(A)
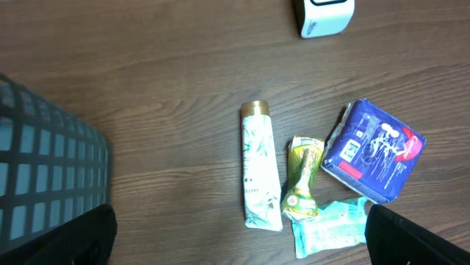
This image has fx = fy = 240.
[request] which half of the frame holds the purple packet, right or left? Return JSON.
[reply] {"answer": "right"}
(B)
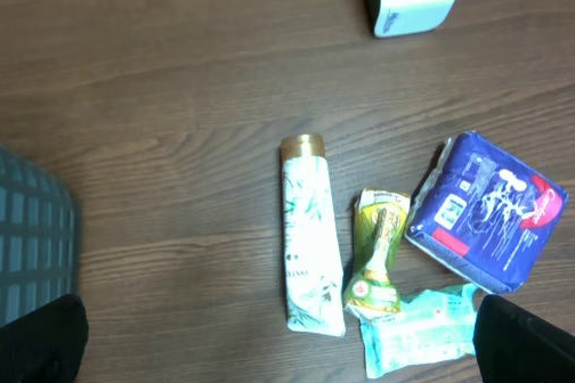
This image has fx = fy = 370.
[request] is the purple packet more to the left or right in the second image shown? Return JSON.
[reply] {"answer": "right"}
